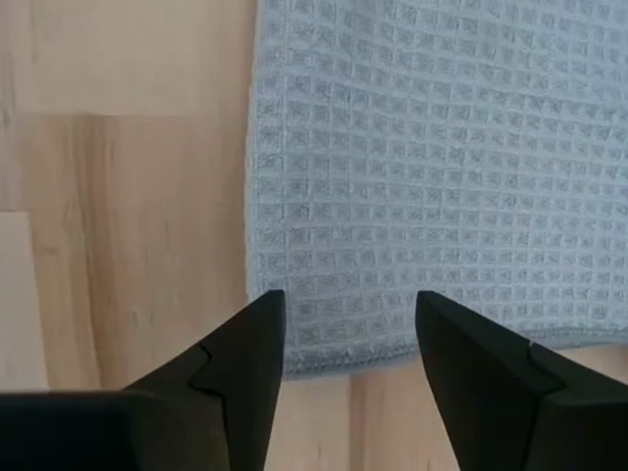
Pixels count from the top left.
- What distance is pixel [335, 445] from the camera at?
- 5.7in
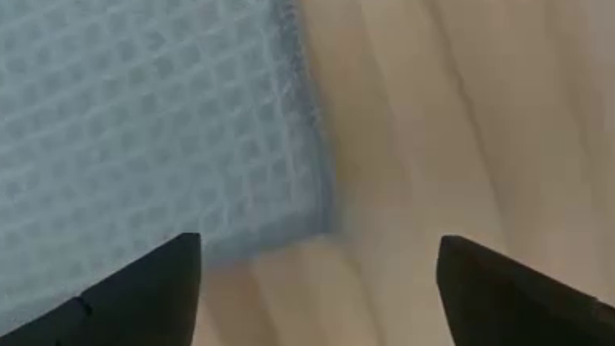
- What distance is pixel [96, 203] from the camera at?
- 5.4in
